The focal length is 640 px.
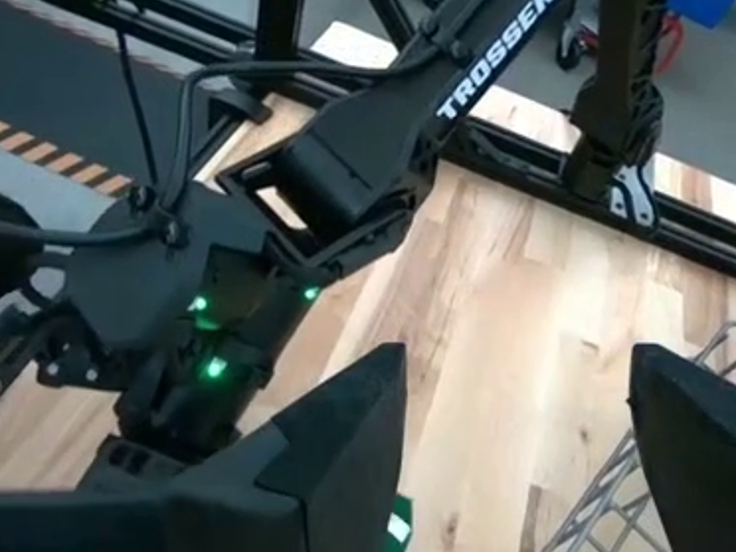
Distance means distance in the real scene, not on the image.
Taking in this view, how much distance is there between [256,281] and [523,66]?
2245 mm

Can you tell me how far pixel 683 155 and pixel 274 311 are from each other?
2.241 meters

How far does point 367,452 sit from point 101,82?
1.961 metres

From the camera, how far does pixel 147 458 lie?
31.7 cm

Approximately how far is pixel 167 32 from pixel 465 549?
1.985 ft

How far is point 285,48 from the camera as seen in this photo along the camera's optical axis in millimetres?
681

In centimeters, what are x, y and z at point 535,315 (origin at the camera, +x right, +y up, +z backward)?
(15.7, -3.7, -58.4)

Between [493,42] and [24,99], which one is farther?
[24,99]

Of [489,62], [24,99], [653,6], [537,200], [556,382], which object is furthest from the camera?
[24,99]

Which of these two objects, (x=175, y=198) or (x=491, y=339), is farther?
(x=491, y=339)

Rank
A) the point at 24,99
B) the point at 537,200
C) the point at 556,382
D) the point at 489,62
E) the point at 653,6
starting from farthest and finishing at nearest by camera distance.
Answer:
the point at 24,99, the point at 537,200, the point at 556,382, the point at 653,6, the point at 489,62

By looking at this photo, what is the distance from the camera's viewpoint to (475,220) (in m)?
0.649

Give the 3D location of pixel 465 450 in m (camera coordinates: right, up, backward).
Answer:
(0.076, -0.133, -0.488)

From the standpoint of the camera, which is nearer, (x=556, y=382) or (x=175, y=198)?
(x=175, y=198)

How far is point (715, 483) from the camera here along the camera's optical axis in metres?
0.073

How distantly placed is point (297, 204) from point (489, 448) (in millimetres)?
263

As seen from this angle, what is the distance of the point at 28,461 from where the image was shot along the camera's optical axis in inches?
17.20

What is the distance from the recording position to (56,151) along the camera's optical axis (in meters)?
1.643

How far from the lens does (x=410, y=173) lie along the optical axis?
34.5 cm

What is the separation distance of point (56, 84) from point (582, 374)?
1.692 metres

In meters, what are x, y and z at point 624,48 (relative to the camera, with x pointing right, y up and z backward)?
(0.204, 0.182, -0.481)

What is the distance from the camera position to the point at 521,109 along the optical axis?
789 mm

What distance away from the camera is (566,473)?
48.7cm
